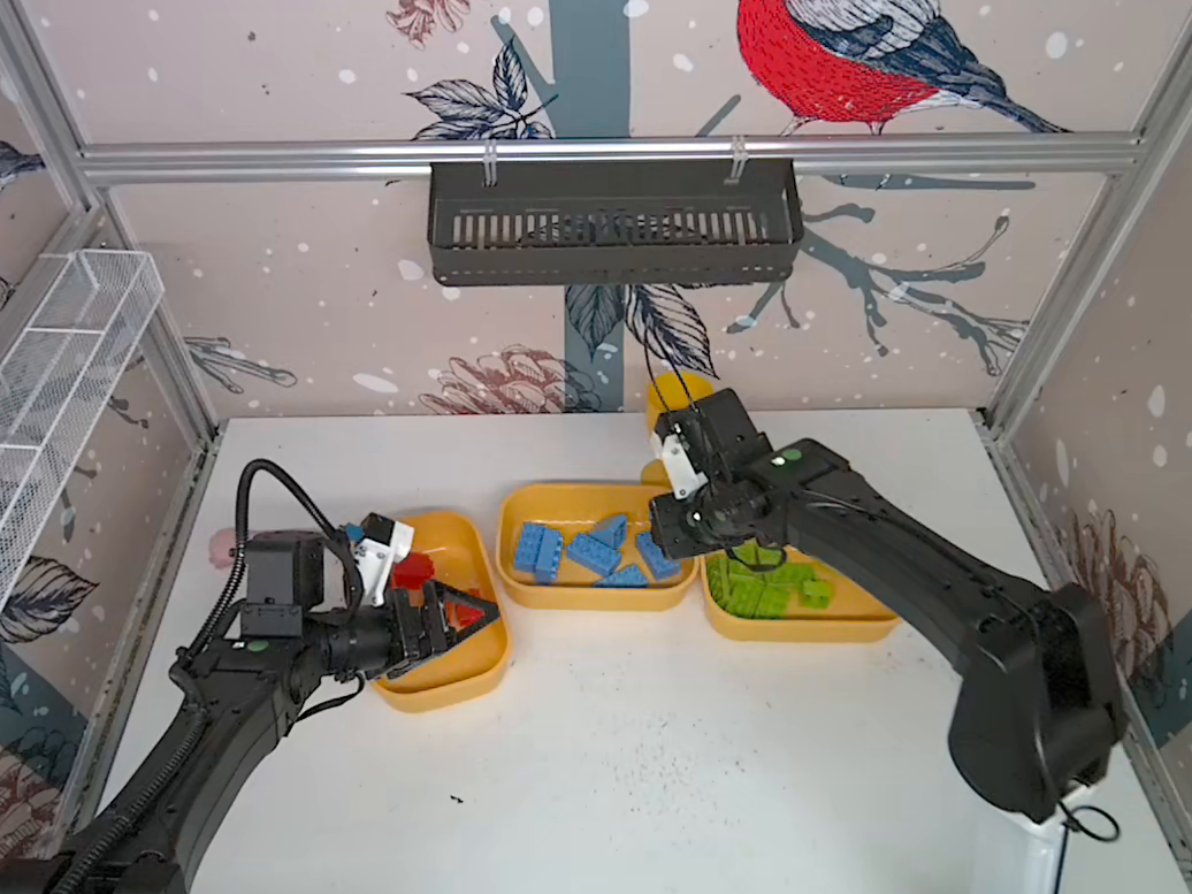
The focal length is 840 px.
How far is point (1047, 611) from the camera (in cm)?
53.7
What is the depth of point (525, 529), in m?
1.101
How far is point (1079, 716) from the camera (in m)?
0.528
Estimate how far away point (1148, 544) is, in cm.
98.2
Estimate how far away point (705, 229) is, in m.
1.098
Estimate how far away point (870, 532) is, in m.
0.603
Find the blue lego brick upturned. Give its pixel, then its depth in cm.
(539, 545), 106.8 cm
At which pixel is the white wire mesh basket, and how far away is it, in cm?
(48, 366), 87.2 cm
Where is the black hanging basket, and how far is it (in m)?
(738, 220), 0.979 m
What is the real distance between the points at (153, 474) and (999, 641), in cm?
110.4
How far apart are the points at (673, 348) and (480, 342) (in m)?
0.281
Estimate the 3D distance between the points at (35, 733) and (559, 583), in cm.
60.4
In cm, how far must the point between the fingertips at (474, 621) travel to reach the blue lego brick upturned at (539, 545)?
25.9
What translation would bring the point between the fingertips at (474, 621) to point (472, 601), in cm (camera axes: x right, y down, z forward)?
0.3, -2.7, -5.2
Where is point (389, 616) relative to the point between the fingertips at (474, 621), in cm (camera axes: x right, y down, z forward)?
-6.8, -1.7, -7.6
